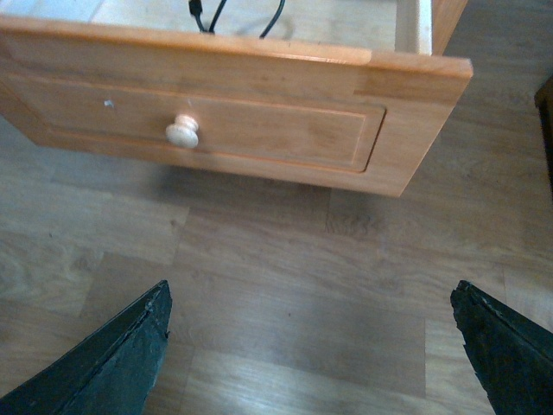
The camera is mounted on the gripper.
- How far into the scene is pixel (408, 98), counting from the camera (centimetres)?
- 21.2 cm.
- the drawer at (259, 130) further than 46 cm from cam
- No.
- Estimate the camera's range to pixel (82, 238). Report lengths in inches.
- 23.9 in.
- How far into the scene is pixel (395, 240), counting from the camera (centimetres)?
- 57.6 cm.
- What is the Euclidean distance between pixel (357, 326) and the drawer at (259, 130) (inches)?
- 14.7 in.
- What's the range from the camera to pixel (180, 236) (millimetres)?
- 597 mm.
